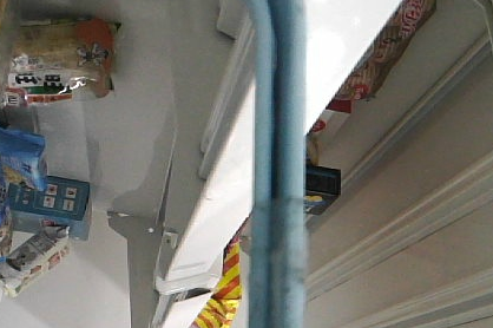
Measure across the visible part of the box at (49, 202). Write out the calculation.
Actual span ≈ 10.2 cm
Edges: (46, 226), (54, 176)
Span in pixels = √((54 − 46)² + (226 − 176)²) = 51 px
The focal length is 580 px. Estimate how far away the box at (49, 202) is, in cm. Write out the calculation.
Distance = focal length × actual span / span in pixels = 580 × 10.2 / 51 = 116.0 cm
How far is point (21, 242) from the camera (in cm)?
113.4
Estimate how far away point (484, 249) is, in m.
0.581
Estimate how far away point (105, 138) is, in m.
0.947
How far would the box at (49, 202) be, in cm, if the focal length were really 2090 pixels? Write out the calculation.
Distance = focal length × actual span / span in pixels = 2090 × 10.2 / 51 = 418.0 cm
